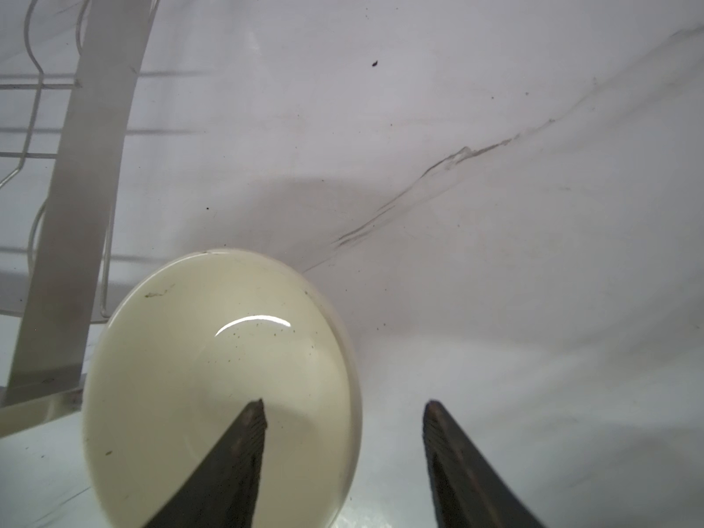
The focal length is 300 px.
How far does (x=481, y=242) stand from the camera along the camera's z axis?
0.550 feet

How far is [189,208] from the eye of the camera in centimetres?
18.5

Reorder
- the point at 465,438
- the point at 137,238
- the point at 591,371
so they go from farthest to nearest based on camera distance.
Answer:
the point at 137,238, the point at 591,371, the point at 465,438

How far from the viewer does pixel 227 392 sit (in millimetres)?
161

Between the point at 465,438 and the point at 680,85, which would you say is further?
the point at 680,85

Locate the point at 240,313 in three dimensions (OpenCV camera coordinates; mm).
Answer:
(-60, 25, 159)

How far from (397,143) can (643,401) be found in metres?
0.177

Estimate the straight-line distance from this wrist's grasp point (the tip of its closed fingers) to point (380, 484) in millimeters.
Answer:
94

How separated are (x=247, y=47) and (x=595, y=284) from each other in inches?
9.93

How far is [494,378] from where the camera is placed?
161mm

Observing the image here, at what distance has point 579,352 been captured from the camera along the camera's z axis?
0.159 metres

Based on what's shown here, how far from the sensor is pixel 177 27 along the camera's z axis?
7.88 inches

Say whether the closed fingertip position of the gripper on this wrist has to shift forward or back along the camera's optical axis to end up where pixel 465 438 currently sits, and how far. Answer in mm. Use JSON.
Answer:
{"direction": "back", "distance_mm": 19}

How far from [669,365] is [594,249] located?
6.2 cm

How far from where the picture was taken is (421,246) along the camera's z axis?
17.0 centimetres

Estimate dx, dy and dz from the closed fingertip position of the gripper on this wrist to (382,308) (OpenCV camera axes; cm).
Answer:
(2.2, -2.3, 7.3)

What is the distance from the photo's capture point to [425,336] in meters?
0.166

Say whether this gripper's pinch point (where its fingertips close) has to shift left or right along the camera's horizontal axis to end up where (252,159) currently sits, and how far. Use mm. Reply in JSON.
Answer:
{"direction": "left", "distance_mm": 59}

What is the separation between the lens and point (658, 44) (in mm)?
170

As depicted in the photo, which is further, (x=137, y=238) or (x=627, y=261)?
(x=137, y=238)

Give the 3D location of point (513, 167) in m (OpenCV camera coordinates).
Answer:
(0.092, -0.052, 0.170)

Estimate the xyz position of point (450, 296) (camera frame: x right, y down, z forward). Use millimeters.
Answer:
(54, 16, 167)

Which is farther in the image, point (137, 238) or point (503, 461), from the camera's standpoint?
point (137, 238)

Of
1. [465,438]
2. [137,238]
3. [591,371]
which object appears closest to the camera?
[465,438]

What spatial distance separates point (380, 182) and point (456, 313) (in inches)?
3.26

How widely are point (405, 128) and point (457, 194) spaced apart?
0.161 feet

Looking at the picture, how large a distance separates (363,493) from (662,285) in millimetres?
186
